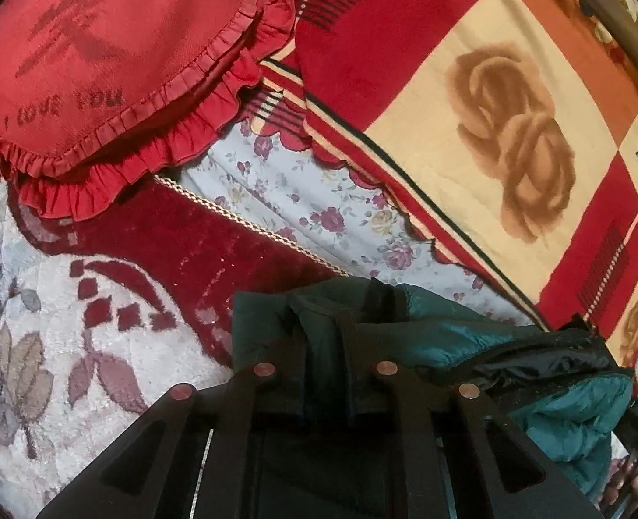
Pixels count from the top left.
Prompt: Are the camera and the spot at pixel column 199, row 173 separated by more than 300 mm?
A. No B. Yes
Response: A

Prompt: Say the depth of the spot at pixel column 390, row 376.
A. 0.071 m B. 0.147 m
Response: A

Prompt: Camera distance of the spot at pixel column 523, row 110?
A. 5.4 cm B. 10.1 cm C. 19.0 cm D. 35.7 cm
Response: C

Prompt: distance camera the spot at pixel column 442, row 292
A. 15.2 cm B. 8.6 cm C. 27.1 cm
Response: C

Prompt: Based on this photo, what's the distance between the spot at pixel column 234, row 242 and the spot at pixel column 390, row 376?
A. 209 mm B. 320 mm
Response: A

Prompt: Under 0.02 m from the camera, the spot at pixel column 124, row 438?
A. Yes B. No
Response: B

